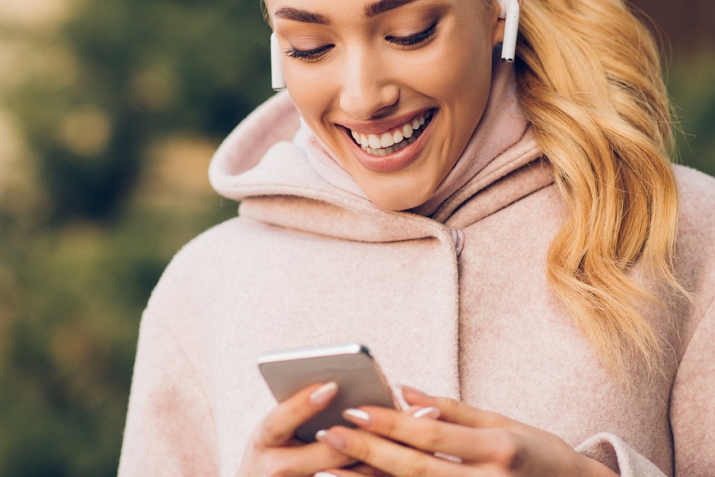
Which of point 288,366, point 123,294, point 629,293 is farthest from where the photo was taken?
point 123,294

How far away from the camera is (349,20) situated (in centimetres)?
146

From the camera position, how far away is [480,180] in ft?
5.35

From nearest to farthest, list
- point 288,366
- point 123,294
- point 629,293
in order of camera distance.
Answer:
point 288,366
point 629,293
point 123,294

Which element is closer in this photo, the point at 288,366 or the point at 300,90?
the point at 288,366

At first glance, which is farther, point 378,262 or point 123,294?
point 123,294

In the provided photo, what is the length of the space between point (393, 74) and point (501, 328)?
35 cm

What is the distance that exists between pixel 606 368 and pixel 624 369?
22 millimetres

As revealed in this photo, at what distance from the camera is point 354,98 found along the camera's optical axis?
1.48m

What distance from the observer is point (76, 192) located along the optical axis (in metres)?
4.34

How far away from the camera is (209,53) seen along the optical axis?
12.6ft

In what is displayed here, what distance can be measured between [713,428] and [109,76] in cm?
293

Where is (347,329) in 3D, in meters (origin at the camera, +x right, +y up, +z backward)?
(-0.01, -0.12, -1.62)

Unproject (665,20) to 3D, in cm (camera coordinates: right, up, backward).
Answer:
(148, 105, -593)

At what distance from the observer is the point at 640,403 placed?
1535 mm

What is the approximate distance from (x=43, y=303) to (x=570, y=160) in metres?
2.63

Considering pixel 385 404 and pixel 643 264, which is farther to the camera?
pixel 643 264

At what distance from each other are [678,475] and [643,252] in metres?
0.29

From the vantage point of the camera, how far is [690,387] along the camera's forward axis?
1.57m

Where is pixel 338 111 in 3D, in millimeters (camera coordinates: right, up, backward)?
(-24, 159, -1546)

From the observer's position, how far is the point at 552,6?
1725 mm

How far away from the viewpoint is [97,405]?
384cm

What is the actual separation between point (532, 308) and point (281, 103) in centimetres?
58
